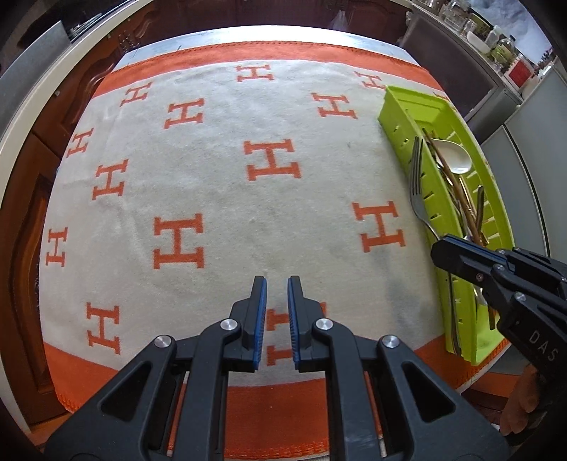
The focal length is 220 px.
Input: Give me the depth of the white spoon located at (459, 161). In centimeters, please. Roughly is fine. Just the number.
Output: 18
